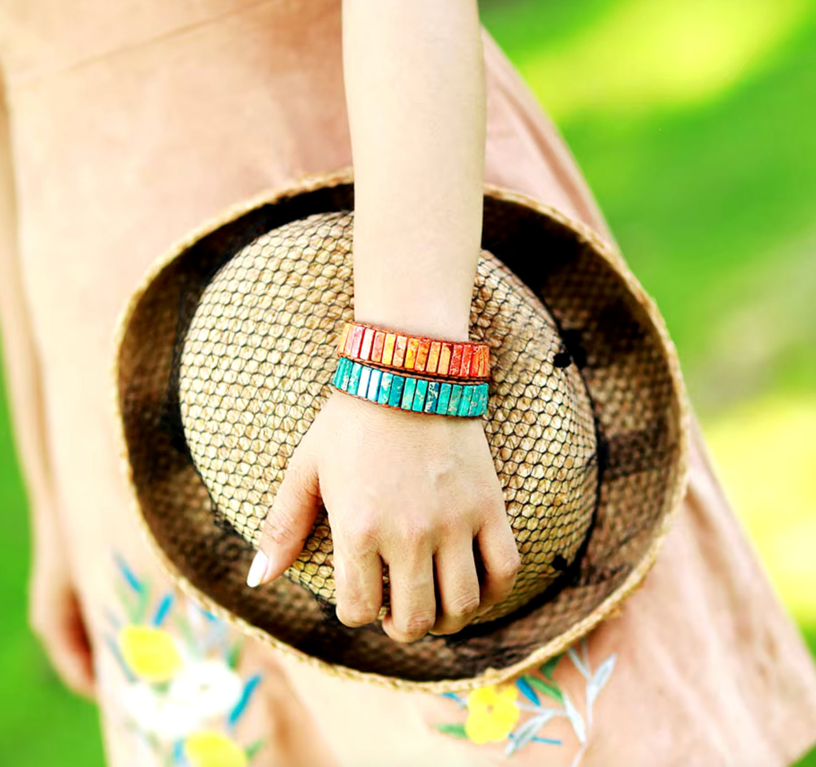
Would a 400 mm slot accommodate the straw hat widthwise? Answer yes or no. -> Yes.
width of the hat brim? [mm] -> 275 mm.
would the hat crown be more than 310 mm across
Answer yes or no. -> No.
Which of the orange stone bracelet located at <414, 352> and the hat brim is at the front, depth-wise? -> The orange stone bracelet.
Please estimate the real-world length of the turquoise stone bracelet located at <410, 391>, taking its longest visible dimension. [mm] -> 62 mm.
